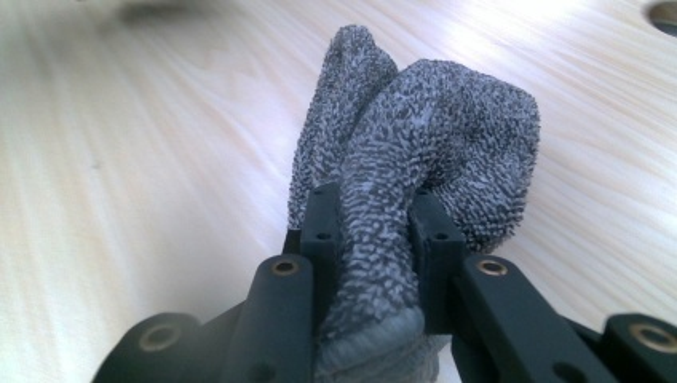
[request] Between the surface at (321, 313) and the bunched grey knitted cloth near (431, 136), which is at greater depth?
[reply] the bunched grey knitted cloth near (431, 136)
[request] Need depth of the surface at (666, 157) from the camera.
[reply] Its depth is about 17.7 centimetres.
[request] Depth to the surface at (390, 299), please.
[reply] It's roughly 7.2 centimetres from the lens.
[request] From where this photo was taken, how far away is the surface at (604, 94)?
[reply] Around 20.3 centimetres.
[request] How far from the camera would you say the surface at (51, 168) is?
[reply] Close to 20.1 centimetres.
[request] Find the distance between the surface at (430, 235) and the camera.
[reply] Somewhere near 7.7 centimetres.
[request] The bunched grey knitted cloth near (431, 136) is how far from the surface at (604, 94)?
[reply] That's roughly 17.2 centimetres.
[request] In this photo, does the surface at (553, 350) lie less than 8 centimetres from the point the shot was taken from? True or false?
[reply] True
